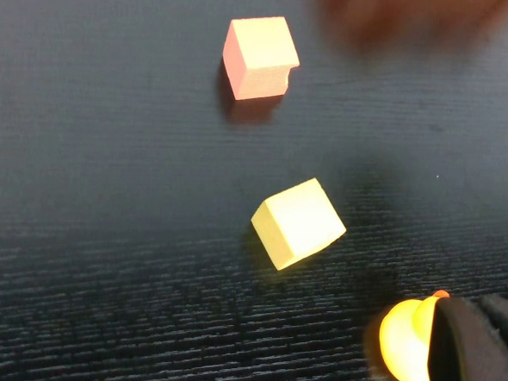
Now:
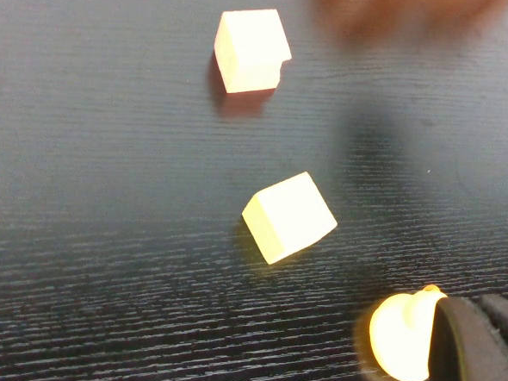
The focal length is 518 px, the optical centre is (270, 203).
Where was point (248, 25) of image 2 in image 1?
[256, 33]
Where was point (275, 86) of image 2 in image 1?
[284, 93]
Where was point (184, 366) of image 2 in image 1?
[195, 372]
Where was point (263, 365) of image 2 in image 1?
[272, 371]
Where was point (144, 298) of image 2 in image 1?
[154, 305]
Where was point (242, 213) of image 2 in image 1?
[251, 219]
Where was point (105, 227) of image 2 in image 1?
[116, 234]
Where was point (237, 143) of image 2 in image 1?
[245, 150]
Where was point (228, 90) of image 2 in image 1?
[237, 97]
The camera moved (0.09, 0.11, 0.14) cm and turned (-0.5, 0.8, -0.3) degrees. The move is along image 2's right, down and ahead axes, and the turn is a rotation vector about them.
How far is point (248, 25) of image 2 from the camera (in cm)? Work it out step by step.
In image 1: (256, 33)
Lens distortion: small
With the camera's turn undone = (256, 33) rotated by (0.5, -0.8, 0.3) degrees = (250, 28)
Disparity in y = 28 − 25 = 3 px, too small to triangulate
Estimated depth ≈ 33.4 cm
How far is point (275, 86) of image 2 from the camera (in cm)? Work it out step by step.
In image 1: (284, 93)
Lens distortion: small
With the camera's turn undone = (284, 93) rotated by (0.5, -0.8, 0.3) degrees = (277, 88)
Disparity in x = 277 − 275 = 2 px, too small to triangulate
Estimated depth ≈ 36.9 cm
